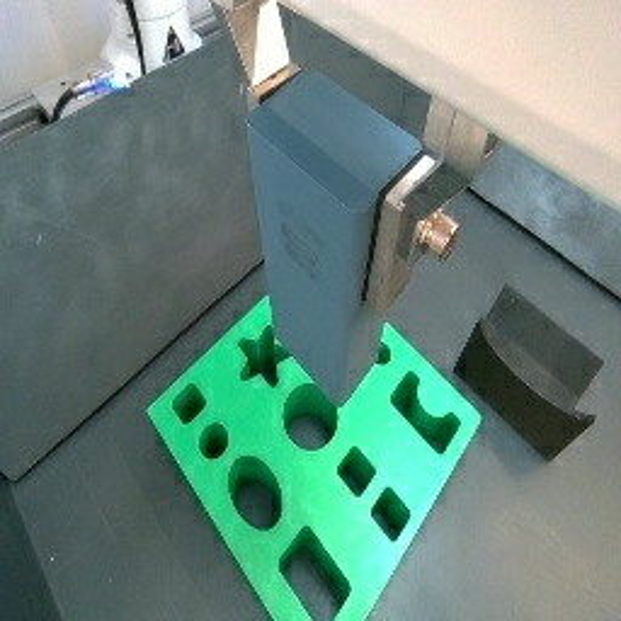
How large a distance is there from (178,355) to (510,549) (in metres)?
0.39

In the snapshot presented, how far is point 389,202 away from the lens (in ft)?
0.36

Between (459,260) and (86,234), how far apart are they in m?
0.47

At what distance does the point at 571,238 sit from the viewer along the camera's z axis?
0.54 m

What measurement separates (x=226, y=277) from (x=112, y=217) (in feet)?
0.49

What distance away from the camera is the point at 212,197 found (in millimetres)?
462

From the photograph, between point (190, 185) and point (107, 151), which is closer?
point (107, 151)

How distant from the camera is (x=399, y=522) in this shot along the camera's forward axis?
35.4 centimetres

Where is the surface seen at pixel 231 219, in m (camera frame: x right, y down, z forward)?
(-0.092, -0.090, 0.487)

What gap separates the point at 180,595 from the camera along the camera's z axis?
0.34 m

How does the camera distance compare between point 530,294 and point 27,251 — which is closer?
point 27,251

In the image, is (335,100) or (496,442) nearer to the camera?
(335,100)

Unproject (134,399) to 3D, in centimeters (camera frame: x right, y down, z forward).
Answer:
(-19.0, 7.3, 42.6)

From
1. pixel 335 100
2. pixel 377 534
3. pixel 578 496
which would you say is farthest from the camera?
pixel 578 496

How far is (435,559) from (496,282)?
30.0 centimetres

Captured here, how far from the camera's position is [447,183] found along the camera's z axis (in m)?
0.10

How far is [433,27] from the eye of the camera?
0.219 ft

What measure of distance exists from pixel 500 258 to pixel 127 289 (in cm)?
49.8

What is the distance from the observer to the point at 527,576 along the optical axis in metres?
0.35

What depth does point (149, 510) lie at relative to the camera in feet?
1.22

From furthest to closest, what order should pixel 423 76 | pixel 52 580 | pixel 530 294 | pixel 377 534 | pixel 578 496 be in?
pixel 530 294, pixel 578 496, pixel 52 580, pixel 377 534, pixel 423 76

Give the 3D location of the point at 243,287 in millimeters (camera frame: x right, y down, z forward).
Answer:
(-79, -26, 505)

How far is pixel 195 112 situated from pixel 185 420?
0.25 meters
